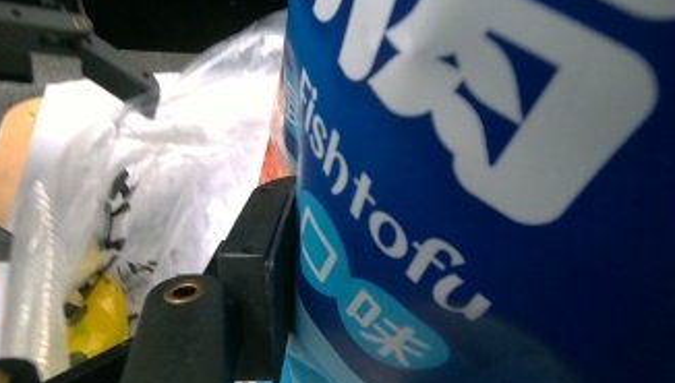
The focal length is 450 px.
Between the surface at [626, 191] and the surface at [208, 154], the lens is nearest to the surface at [626, 191].
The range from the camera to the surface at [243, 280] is 7.2 centimetres.
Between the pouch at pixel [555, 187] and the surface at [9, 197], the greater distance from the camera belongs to the surface at [9, 197].
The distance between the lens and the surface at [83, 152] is 18.5 centimetres.
